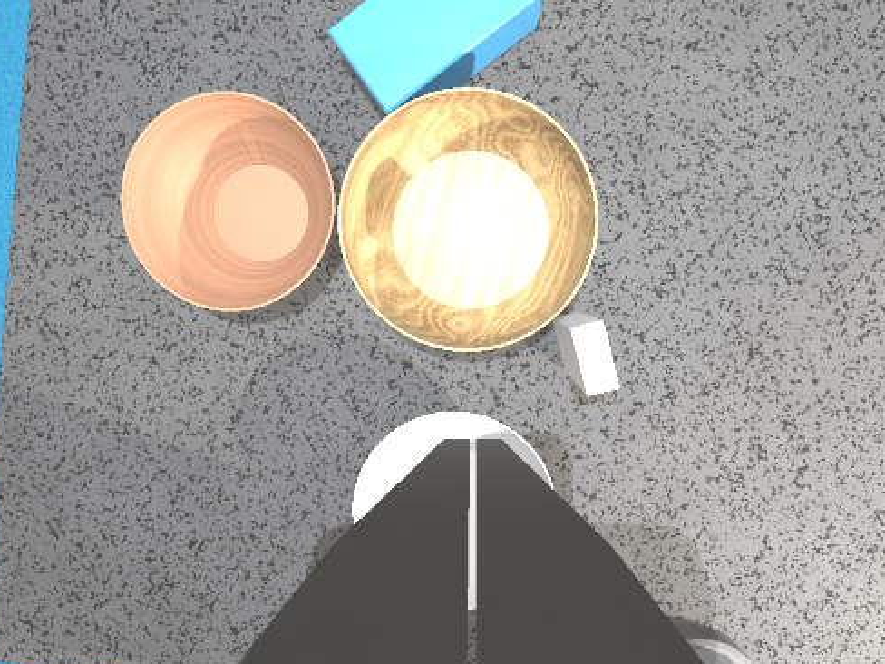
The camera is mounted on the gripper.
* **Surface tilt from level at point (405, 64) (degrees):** 0 degrees
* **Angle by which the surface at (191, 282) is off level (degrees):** 64 degrees
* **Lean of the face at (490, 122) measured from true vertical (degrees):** 26 degrees
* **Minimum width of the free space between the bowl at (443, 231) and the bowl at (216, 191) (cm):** 0.4 centimetres
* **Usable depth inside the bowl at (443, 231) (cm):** 5.6 centimetres
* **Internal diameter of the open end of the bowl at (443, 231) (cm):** 14.6 centimetres
